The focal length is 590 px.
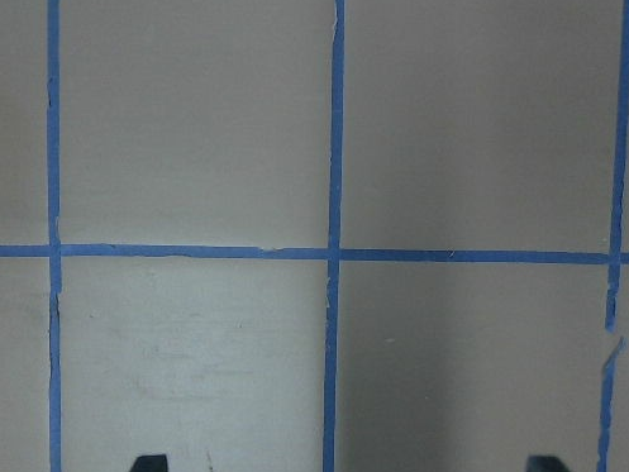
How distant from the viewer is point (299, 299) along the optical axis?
1.666 ft

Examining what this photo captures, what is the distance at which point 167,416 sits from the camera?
1.665ft

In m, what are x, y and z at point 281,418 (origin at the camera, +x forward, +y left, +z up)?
(0.510, 0.029, -0.160)

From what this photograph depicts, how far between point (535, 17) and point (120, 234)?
39.8cm

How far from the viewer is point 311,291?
1.666ft

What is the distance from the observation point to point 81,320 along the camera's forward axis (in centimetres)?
50.4

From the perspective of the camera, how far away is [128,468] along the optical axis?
1.667ft

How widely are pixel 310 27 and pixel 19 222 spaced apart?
30.0cm

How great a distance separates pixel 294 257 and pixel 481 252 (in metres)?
0.161

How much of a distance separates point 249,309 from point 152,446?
0.491 feet

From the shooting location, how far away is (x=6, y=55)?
497mm

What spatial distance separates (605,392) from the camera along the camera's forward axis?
1.690 feet

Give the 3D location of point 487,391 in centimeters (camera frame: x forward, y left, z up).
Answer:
(51.3, -15.1, -13.6)

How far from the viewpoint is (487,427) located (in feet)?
1.685

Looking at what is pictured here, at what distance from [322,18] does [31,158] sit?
0.904 feet

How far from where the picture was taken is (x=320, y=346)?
1.670 ft

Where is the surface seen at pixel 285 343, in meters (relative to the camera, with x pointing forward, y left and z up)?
(0.508, 0.025, -0.094)

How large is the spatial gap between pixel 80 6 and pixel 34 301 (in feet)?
0.837
